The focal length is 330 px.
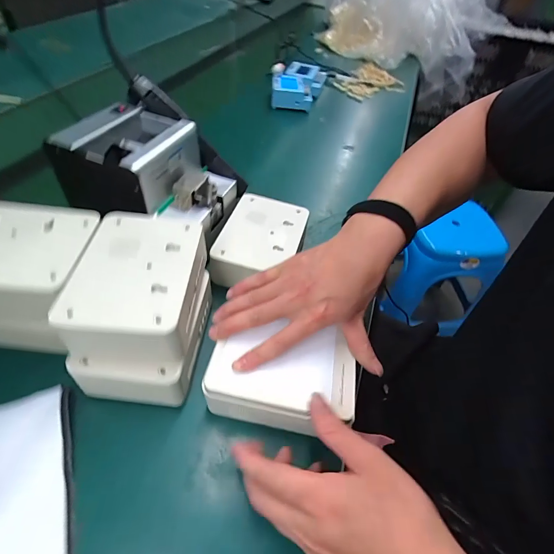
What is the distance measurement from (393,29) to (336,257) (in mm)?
1088

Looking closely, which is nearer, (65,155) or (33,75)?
(65,155)

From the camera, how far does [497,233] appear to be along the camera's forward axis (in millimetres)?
925

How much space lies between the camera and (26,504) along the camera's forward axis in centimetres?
27.1

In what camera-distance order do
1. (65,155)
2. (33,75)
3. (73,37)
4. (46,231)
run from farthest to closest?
(33,75), (73,37), (65,155), (46,231)

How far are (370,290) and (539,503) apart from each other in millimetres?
222

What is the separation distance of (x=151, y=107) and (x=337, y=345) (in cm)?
38.5

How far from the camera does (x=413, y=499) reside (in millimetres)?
217

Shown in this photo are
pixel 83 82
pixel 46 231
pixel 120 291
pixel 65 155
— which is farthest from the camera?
pixel 83 82

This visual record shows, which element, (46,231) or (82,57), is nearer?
(46,231)

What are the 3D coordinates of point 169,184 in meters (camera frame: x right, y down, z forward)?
(-0.132, -0.114, 0.403)

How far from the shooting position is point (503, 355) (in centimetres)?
33.2

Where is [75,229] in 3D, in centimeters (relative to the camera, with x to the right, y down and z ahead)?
(-20.3, -4.8, 32.9)

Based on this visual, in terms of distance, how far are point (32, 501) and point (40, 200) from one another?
46.9 cm

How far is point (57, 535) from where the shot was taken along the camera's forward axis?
0.854ft

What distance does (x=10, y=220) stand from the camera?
32.3cm

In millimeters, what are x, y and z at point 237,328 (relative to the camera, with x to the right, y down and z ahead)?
(-38, 50, 313)

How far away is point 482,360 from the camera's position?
0.338 meters

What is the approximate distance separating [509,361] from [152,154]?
43.4cm

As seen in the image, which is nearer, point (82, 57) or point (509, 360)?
point (509, 360)

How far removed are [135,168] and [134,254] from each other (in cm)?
10.0

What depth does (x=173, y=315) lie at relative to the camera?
0.275 meters

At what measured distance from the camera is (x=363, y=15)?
42.07 inches
